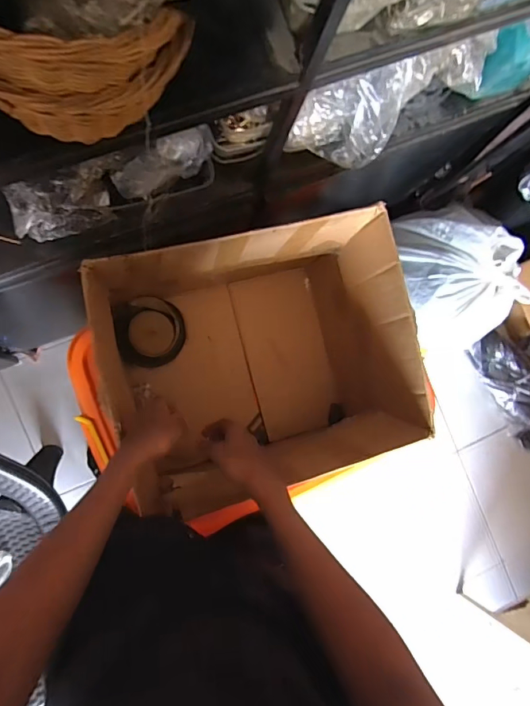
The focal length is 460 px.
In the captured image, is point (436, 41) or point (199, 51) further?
point (436, 41)

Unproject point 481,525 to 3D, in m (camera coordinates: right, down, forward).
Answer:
(0.707, 0.568, 1.488)

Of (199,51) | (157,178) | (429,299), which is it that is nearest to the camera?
(199,51)

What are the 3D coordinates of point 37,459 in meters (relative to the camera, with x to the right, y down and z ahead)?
(-0.618, 0.291, 1.197)

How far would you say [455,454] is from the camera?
1.484m

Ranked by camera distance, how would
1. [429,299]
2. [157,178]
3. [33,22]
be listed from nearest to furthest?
[33,22] < [157,178] < [429,299]

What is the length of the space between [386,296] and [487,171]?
628 millimetres

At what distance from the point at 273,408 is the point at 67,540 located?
1.935 feet

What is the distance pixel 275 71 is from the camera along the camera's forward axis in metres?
0.489

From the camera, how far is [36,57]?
296mm

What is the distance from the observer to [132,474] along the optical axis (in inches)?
18.50

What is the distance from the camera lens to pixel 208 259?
26.76 inches

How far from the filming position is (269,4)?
48.8 centimetres

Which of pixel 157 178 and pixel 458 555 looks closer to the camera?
pixel 157 178

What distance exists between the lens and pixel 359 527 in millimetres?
1698

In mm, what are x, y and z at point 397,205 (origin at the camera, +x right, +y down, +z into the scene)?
(365, -405, 1313)

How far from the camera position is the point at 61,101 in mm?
347

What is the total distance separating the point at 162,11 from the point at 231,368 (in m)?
0.686

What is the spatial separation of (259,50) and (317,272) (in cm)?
51.5

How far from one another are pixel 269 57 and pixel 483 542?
152.9 cm

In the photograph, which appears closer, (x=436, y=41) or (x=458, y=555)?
(x=436, y=41)

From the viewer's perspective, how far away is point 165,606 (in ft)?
1.320

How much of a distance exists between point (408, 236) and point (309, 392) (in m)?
0.577
